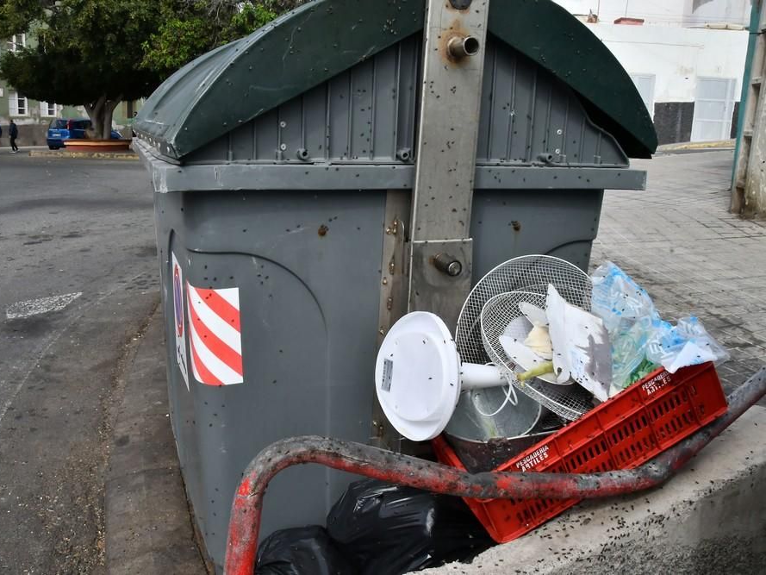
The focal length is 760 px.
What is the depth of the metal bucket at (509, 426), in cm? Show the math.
Endpoints: (462, 466), (549, 410)
Real size ≈ 34.6 cm
Size in the image = sqrt((549 - 462)^2 + (466 - 410)^2) = 103 px
Depth = focal length * real size / size in the image = 760 * 34.6 / 103 = 255.3 cm
